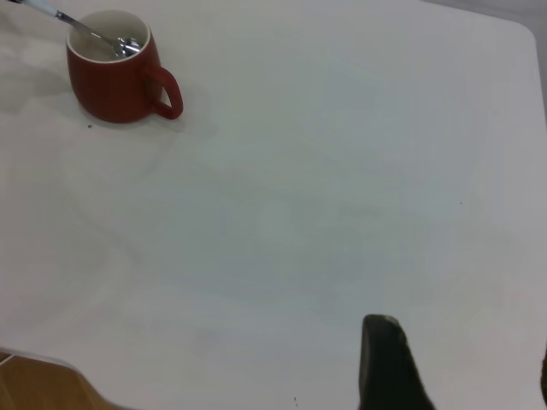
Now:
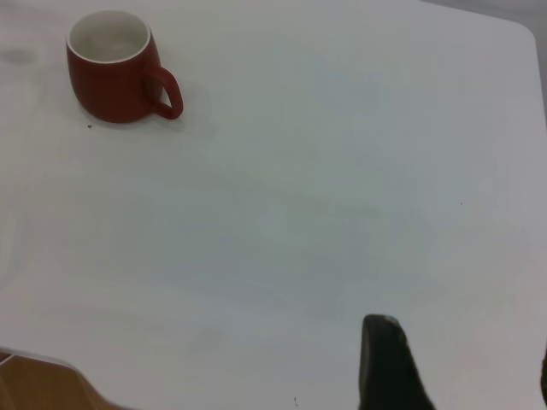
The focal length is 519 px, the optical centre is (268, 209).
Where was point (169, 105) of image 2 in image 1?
[169, 105]
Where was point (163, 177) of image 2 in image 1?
[163, 177]
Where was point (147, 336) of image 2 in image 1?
[147, 336]
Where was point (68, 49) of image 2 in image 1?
[68, 49]
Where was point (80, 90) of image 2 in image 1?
[80, 90]
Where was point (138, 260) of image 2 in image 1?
[137, 260]
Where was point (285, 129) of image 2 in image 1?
[284, 129]
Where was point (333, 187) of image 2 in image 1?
[333, 187]
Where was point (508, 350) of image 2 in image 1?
[508, 350]
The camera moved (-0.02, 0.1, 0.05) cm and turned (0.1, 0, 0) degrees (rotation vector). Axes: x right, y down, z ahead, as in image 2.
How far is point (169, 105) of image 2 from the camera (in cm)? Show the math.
Same point in image 1: (169, 105)
Lens distortion: small
Corrected for the turn = (169, 105) rotated by (-0.1, 0, 0) degrees = (169, 106)
Disparity in y = 106 − 105 = 1 px, too small to triangulate
Depth ≈ 57.4 cm
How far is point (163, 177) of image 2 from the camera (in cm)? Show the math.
Same point in image 1: (163, 177)
Lens distortion: small
Corrected for the turn = (163, 177) rotated by (-0.1, 0, 0) degrees = (163, 178)
Disparity in y = 178 − 177 = 1 px, too small to triangulate
Depth ≈ 55.3 cm
